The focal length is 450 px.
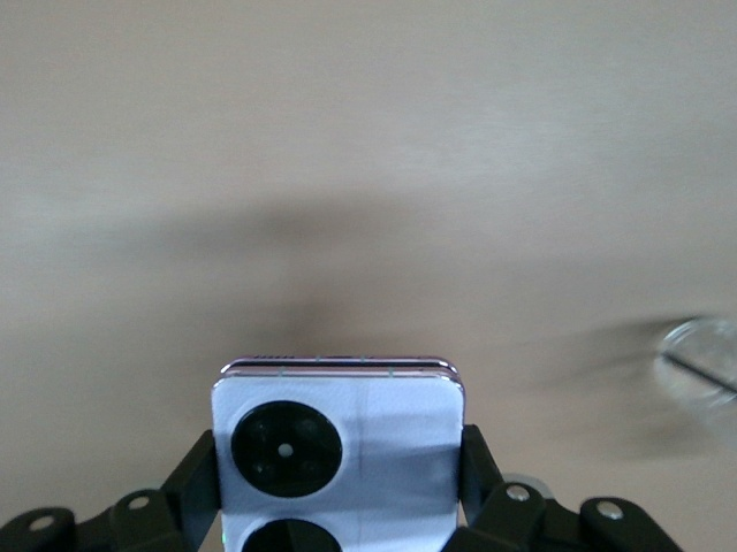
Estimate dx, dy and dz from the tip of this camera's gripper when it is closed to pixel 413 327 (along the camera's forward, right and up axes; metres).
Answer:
(0.133, 0.039, 0.027)

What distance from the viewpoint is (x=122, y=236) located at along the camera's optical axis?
0.963 ft

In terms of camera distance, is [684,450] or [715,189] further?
[684,450]

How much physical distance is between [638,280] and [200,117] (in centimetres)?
29.7

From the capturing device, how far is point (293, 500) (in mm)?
129

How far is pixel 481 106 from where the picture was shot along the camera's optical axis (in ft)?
0.884

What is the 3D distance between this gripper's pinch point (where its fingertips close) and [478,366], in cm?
15.9

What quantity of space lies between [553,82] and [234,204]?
0.690 ft

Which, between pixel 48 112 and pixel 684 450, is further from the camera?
pixel 684 450

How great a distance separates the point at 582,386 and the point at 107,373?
32.8 centimetres

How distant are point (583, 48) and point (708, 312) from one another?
18.5 centimetres

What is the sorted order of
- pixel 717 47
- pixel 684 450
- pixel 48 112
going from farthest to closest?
1. pixel 684 450
2. pixel 48 112
3. pixel 717 47

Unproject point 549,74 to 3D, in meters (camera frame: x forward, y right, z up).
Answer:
(0.264, 0.107, 0.122)

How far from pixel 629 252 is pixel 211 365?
28.6cm

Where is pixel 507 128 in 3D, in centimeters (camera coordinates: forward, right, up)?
(27.1, 8.3, 9.2)

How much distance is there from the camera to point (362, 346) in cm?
30.0

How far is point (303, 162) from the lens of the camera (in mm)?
280

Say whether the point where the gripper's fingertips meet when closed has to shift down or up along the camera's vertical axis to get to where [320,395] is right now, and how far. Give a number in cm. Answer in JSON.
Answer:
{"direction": "up", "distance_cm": 2.7}

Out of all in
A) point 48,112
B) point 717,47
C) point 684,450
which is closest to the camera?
point 717,47

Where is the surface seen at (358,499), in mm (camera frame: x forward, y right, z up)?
(130, -4, -65)

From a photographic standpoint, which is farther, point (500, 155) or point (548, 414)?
point (548, 414)

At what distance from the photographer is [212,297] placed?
11.75 inches

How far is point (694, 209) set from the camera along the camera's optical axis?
27.5cm

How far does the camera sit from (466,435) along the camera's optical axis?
141 millimetres

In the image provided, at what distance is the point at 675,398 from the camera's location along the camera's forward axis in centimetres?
29.8

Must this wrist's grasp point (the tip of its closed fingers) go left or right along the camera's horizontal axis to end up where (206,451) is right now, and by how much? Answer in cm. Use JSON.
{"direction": "left", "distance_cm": 3.9}

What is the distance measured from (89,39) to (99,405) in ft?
0.800
